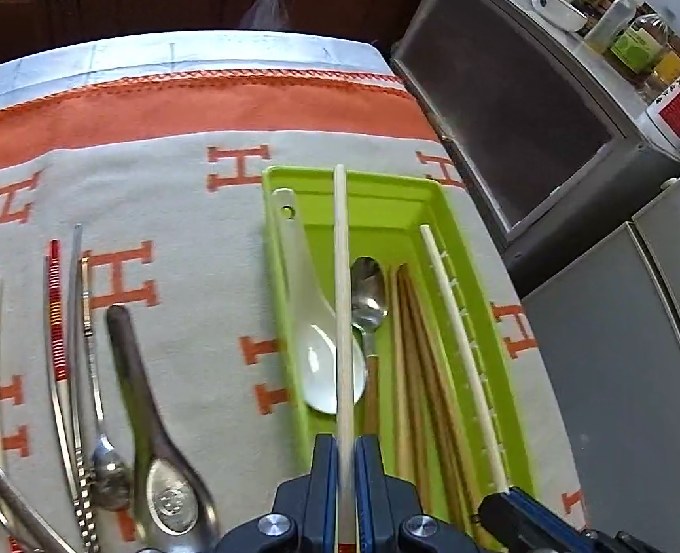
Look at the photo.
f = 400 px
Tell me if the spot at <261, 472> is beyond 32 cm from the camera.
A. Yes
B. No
B. No
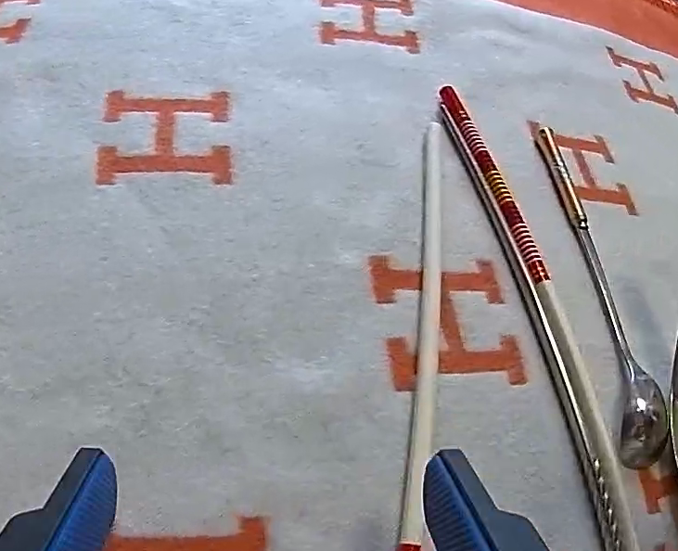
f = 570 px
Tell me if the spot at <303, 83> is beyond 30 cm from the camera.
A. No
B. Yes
A. No
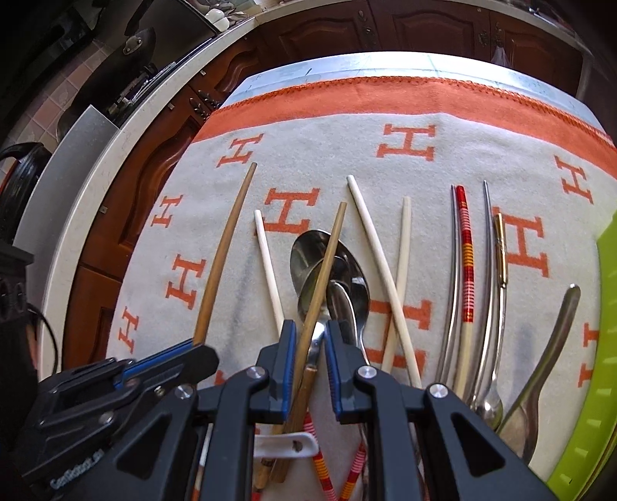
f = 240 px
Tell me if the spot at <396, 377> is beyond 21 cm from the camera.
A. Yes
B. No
B. No
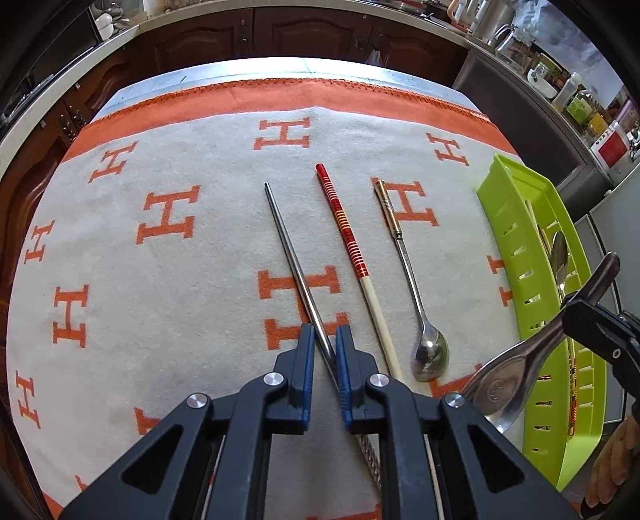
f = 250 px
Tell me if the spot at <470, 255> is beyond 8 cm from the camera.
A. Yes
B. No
A. Yes
